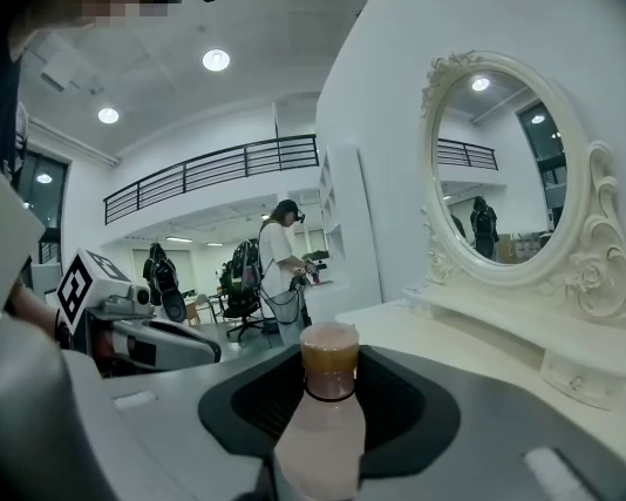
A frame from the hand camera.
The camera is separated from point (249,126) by 3.63 metres.
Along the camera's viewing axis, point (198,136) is 3.56 metres out.
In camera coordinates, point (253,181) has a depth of 3.49 metres.
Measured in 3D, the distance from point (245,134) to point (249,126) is 0.24 metres.
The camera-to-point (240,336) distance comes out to 2.48 metres.
